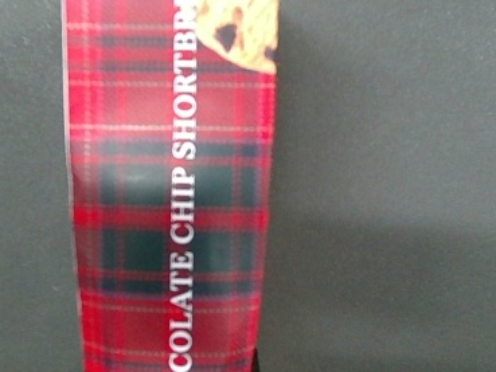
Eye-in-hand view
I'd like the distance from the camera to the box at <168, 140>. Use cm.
The box at <168, 140> is at a depth of 8.9 cm.
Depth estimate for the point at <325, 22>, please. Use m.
The distance between the lens and the point at <325, 22> is 0.175 m.
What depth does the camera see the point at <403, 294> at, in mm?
The z-distance from the camera to the point at <403, 294> is 189 mm.
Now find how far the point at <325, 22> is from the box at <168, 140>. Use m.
The point at <325, 22> lies at a distance from the box at <168, 140> of about 0.105 m.
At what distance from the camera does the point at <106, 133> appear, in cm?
From where the picture was taken, the point at <106, 133> is about 8.9 cm away.
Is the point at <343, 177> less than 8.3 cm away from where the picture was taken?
No
